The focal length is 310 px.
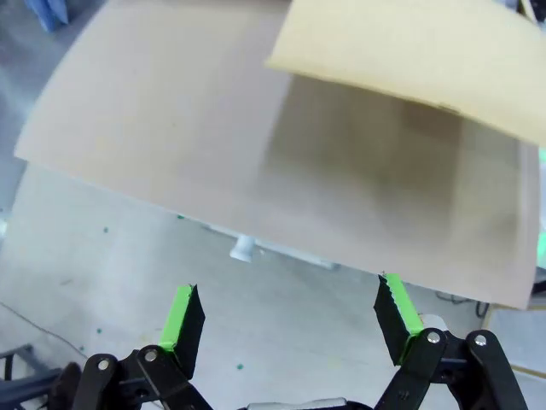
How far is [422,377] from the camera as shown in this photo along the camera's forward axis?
7.2cm

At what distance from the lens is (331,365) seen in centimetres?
92.8

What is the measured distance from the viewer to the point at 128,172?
0.266 metres

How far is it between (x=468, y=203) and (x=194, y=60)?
30.6 cm

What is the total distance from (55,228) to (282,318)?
995 millimetres

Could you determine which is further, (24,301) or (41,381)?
(24,301)

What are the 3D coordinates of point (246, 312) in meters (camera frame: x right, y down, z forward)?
(-0.088, 0.337, 0.980)

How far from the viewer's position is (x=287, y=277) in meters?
0.997

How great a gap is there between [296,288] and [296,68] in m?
0.883

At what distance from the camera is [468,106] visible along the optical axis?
0.151 meters

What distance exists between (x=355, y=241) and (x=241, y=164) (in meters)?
0.114

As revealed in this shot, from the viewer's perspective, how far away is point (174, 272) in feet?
3.349

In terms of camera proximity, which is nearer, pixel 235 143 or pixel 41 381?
pixel 235 143

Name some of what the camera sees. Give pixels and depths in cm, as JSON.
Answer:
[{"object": "tan cardboard panel", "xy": [426, 51], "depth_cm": 16.9}]

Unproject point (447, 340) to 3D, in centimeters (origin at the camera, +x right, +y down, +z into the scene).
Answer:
(5.8, 4.4, 8.6)

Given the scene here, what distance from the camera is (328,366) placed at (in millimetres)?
928

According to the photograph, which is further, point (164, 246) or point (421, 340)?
point (164, 246)

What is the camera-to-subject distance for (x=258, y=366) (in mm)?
938
